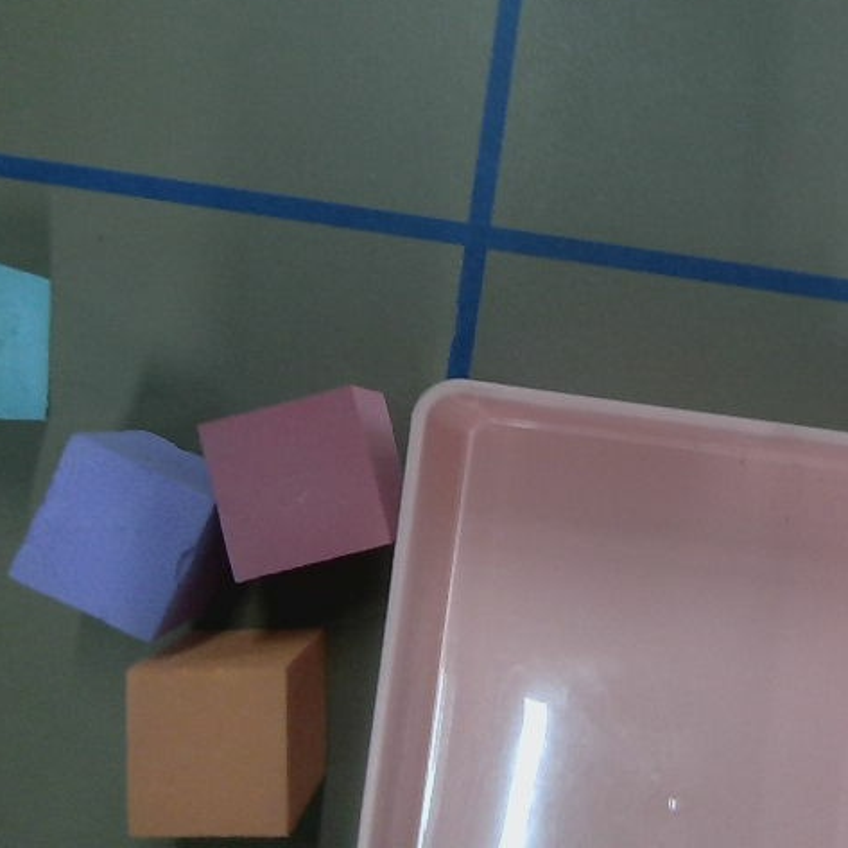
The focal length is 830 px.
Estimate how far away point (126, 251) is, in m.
0.369
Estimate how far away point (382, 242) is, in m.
0.369
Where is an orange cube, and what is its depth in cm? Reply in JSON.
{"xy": [223, 709], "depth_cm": 30.9}
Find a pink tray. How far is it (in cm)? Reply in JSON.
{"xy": [682, 628], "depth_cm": 36.6}
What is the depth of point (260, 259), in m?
0.369
